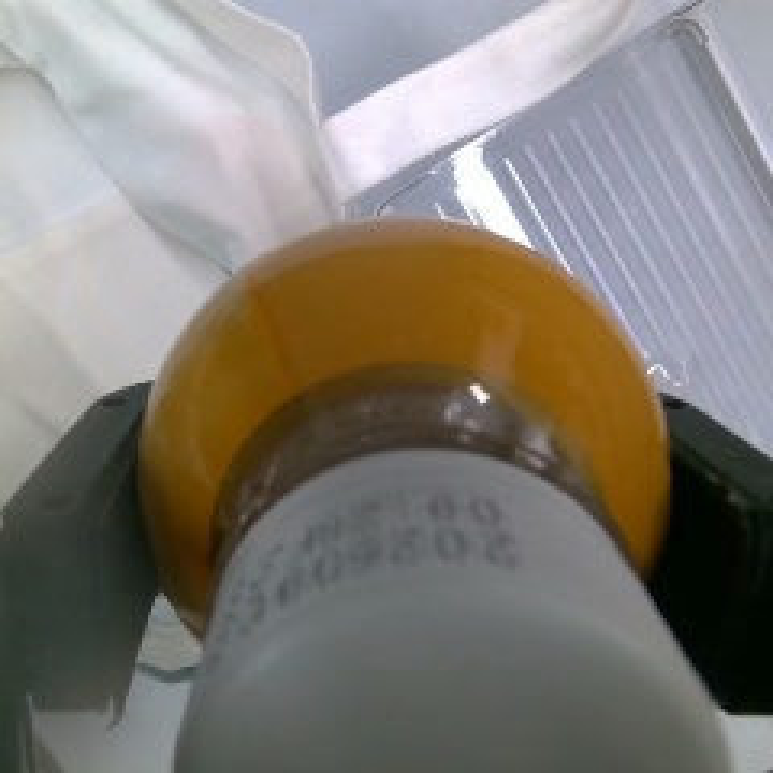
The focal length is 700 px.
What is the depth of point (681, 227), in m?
0.288
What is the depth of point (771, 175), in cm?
28.2
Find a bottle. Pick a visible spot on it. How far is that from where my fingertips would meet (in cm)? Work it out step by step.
Where the fingertips would meet: pixel (376, 426), depth ≈ 11.2 cm
Bottle: pixel (404, 446), depth ≈ 7.0 cm
Forward = object depth - fingertip depth = 7.0 - 11.2 = -4.2 cm
Right of the fingertips ≈ -0.1 cm
Down from the fingertips ≈ -0.1 cm
Distance = sqrt(forward^2 + right^2 + down^2) = sqrt((-4.2)^2 + (-0.1)^2 + (-0.1)^2) = 4.2 cm
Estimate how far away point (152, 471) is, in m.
0.085
